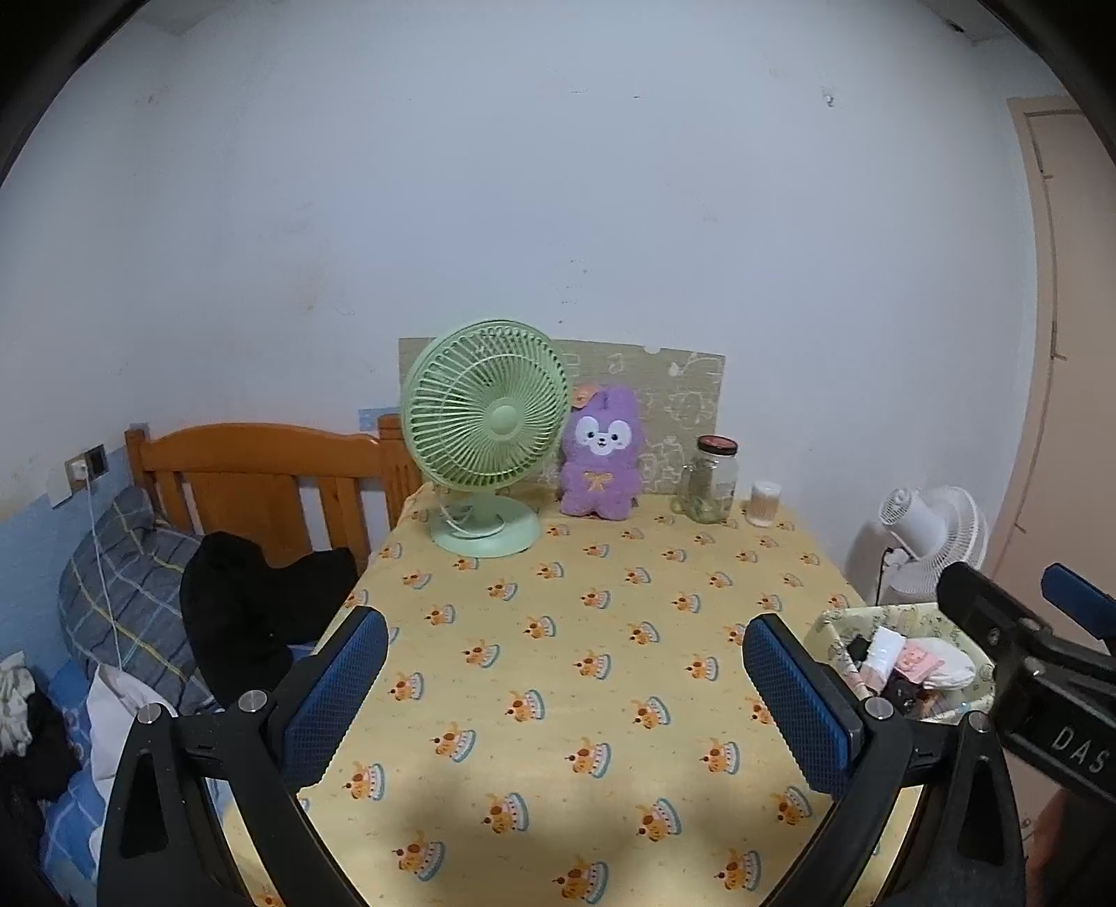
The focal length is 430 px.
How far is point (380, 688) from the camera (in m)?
0.361
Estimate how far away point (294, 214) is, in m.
0.590
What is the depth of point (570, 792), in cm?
27.8
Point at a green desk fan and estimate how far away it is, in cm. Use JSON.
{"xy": [486, 395], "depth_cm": 47.1}
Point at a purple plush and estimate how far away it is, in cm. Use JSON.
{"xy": [602, 439], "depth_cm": 69.5}
